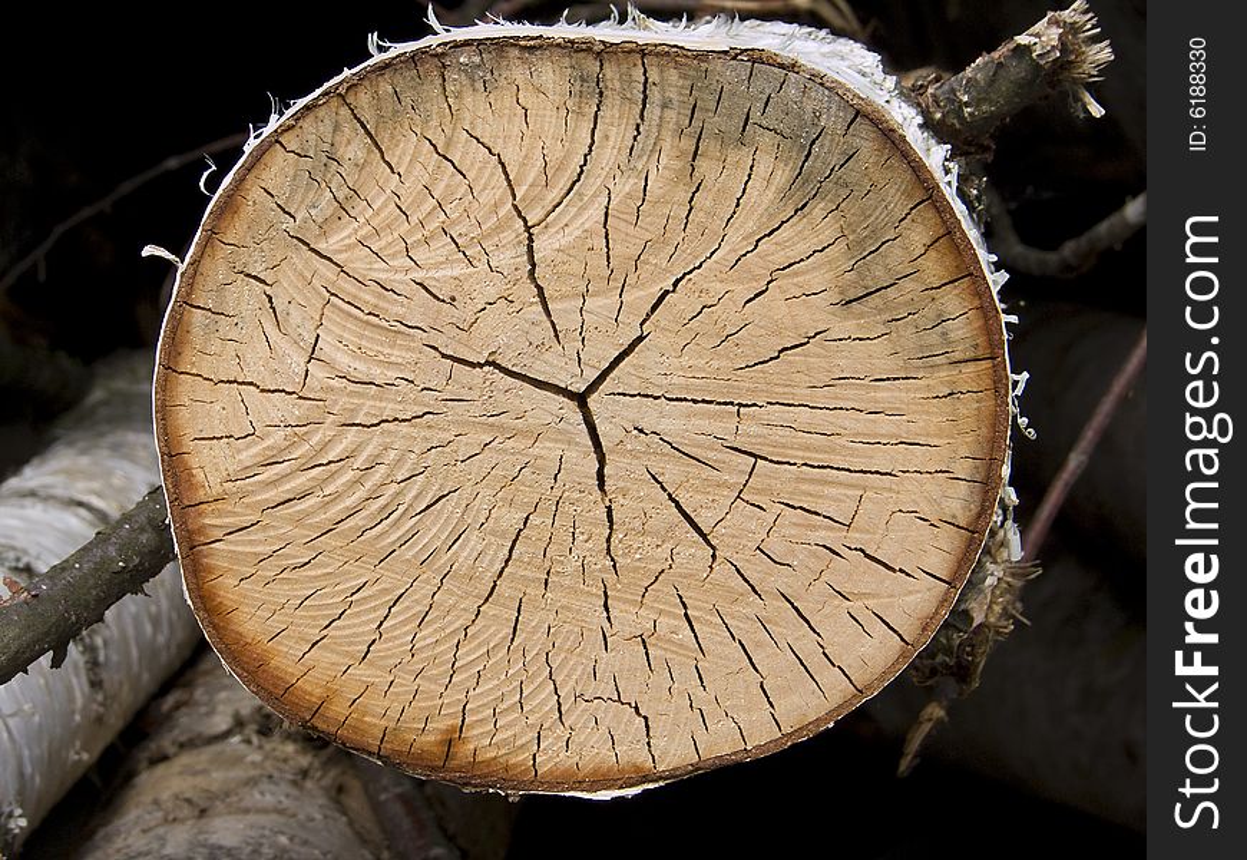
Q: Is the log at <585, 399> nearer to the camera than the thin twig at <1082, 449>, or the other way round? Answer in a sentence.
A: Measured from the camera, the closer of the thin twig at <1082, 449> and the log at <585, 399> is the log.
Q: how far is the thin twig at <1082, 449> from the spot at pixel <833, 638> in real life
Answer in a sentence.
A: The actual distance between the spot at pixel <833, 638> and the thin twig at <1082, 449> is close to 177 mm.
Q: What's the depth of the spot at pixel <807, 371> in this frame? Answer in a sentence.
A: The distance between the lens and the spot at pixel <807, 371> is 347 mm.
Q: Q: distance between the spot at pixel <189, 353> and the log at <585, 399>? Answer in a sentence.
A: The real-world distance between the spot at pixel <189, 353> and the log at <585, 399> is approximately 80 mm.
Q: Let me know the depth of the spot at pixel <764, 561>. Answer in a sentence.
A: From the lens, the spot at pixel <764, 561> is about 355 mm away.
